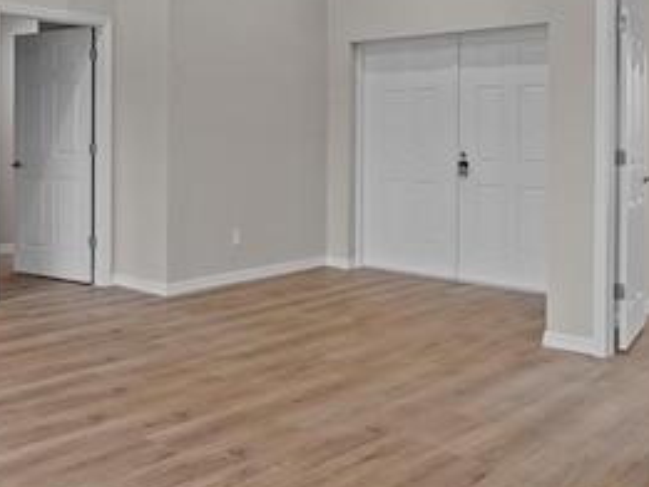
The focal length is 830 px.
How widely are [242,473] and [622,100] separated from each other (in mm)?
3009

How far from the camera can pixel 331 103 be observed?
750cm

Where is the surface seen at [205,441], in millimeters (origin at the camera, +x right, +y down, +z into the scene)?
(-494, 789, 3444)

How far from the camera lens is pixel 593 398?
4126 millimetres

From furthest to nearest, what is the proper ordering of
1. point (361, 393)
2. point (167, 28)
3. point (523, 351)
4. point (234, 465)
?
point (167, 28), point (523, 351), point (361, 393), point (234, 465)

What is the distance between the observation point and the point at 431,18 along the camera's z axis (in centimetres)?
683

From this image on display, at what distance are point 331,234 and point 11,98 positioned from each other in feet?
12.1

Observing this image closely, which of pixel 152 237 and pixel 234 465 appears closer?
pixel 234 465

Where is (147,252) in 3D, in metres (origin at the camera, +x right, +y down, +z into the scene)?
(-1.36, 0.06, 6.26)

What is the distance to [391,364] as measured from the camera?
4.62 metres

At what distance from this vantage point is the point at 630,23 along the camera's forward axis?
15.7 ft

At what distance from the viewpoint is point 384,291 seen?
21.6 ft

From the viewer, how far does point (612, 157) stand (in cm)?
473

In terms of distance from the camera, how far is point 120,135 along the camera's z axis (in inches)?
249

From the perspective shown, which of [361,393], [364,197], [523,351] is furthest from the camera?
[364,197]

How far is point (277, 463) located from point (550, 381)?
1729 mm

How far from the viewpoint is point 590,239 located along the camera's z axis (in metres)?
4.80

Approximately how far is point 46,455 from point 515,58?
486 cm

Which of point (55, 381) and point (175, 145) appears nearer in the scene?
point (55, 381)

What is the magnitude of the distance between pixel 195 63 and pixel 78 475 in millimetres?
3818

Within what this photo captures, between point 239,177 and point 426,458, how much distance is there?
3758 mm

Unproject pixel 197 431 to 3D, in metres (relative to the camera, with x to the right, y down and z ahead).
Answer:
(-0.54, 0.77, 3.55)
